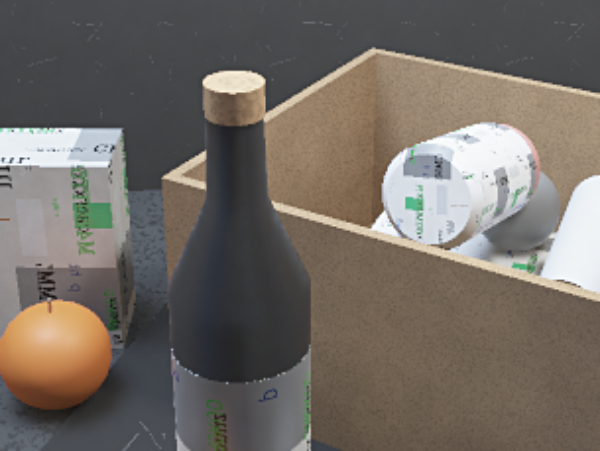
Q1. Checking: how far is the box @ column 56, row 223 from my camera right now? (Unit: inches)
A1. 32.3 inches.

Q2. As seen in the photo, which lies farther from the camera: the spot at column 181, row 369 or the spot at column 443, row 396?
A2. The spot at column 443, row 396.

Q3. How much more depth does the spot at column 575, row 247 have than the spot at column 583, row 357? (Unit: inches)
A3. It's 3.8 inches farther away.

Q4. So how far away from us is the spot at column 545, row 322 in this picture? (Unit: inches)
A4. Estimated at 25.0 inches.

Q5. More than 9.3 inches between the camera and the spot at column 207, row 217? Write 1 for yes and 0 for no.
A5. 1

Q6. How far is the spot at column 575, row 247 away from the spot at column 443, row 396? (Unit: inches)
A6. Approximately 5.3 inches.

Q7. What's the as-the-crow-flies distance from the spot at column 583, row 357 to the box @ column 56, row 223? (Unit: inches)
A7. Roughly 15.5 inches.

